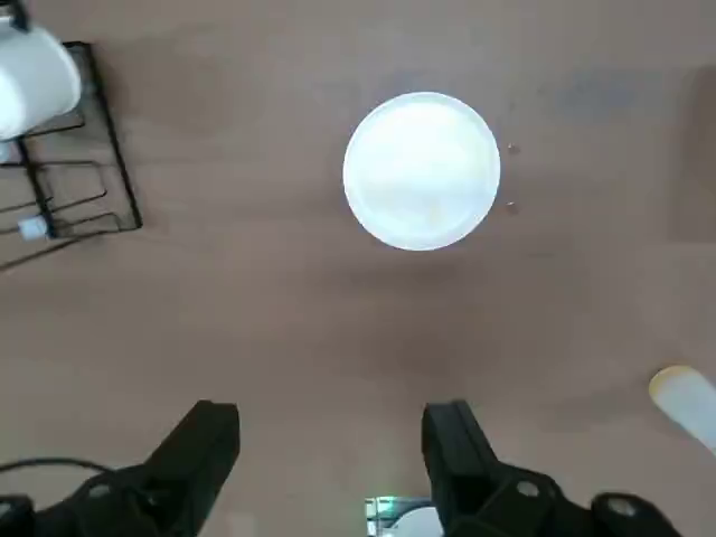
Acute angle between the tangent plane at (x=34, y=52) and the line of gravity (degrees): 9
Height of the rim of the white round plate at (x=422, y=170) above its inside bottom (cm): 1.4
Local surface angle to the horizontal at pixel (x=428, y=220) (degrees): 9
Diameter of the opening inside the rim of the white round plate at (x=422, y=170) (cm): 16.9
